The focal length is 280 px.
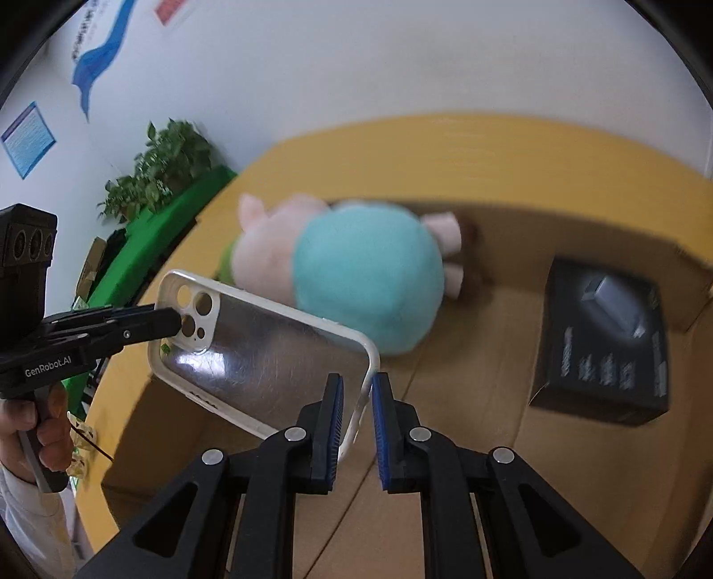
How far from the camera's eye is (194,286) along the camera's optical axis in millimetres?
143

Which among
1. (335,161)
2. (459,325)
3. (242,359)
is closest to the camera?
(242,359)

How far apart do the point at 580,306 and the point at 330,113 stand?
0.725 metres

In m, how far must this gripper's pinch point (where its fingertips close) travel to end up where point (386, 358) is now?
0.075

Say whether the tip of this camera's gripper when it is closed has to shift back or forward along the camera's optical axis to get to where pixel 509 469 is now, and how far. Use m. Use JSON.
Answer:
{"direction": "back", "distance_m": 0.073}

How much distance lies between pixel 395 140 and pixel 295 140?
15.49 inches

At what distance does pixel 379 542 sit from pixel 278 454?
5.02 inches

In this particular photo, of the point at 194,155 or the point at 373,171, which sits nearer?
the point at 373,171

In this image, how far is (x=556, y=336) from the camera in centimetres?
12.2

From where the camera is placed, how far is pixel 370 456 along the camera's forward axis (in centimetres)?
16.2

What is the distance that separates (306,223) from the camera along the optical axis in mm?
166

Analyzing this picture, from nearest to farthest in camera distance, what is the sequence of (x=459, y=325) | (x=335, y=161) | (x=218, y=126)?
(x=459, y=325) < (x=335, y=161) < (x=218, y=126)

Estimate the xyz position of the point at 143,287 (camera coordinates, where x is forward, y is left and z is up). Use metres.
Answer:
(0.768, 0.779, 0.076)

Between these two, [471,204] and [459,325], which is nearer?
[471,204]

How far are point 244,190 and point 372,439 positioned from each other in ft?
1.942

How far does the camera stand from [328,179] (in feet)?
1.388

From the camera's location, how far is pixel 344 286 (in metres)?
0.141

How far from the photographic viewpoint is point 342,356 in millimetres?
131

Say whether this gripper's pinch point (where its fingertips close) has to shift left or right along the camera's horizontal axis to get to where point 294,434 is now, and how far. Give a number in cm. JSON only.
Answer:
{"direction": "left", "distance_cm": 2.0}

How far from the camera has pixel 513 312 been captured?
18.5 cm

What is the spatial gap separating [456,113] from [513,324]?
541mm

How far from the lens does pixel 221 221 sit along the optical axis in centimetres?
48.7

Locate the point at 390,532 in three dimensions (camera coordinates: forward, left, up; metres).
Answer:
(0.127, -0.020, -0.140)

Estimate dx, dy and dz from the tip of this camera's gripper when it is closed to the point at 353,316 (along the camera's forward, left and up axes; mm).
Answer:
(15, 3, 32)

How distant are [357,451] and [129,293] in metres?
0.985

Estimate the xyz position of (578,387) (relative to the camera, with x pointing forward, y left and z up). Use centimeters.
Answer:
(10.1, -11.2, -4.0)
